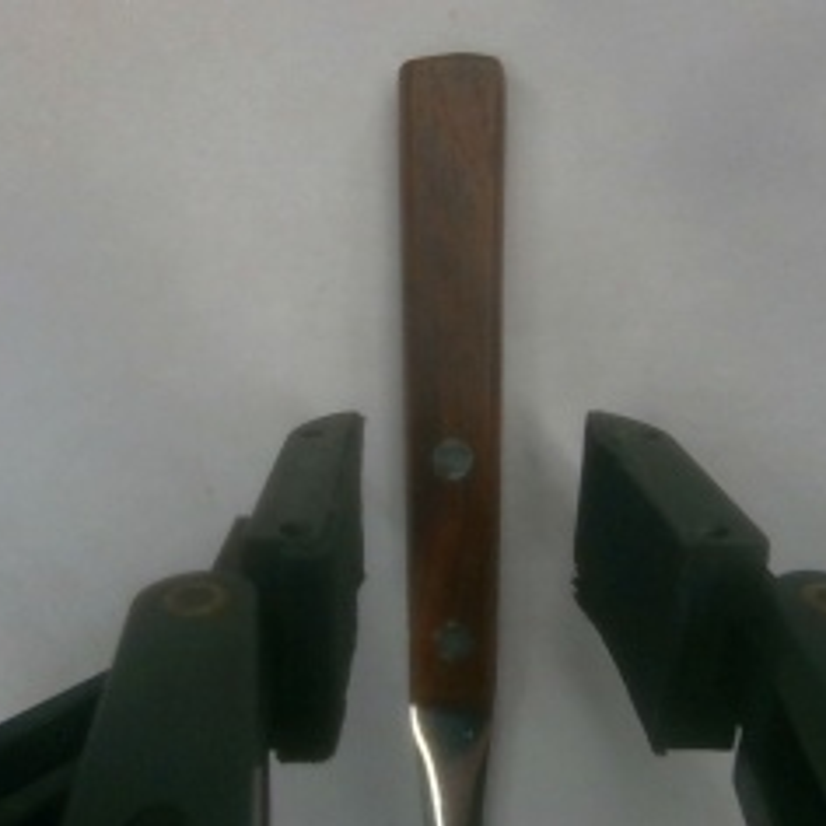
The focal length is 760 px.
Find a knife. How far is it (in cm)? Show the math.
Position in the image: (449, 82)
Opposite edges: (407, 448), (498, 448)
Apparent size = 498 - 407 = 91 px
Physical size: about 1.4 cm
Distance = focal length * physical size / apparent size = 760 * 1.4 / 91 = 11.7 cm
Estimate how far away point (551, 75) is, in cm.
12.4
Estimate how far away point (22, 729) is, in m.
0.062
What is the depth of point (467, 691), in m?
0.117
